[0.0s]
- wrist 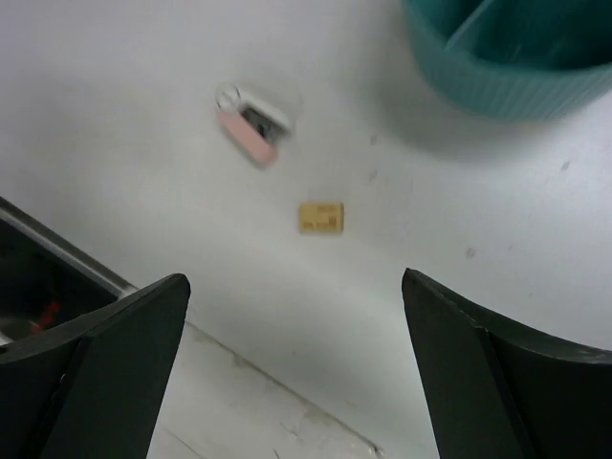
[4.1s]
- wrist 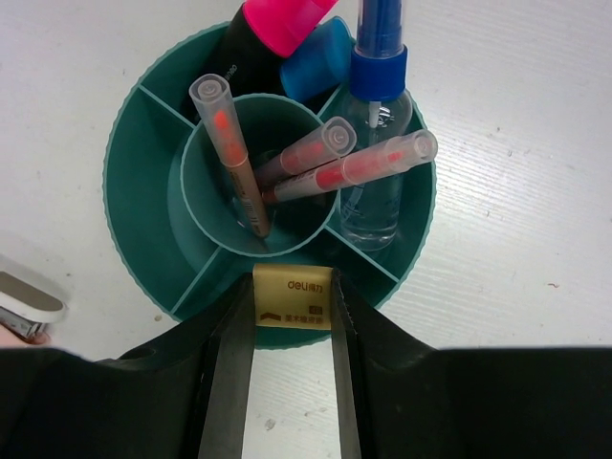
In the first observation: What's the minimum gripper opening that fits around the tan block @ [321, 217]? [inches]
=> 0.9 in
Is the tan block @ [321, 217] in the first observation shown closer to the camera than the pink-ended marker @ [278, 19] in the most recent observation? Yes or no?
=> no
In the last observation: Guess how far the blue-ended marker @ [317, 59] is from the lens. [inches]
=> 6.2 in
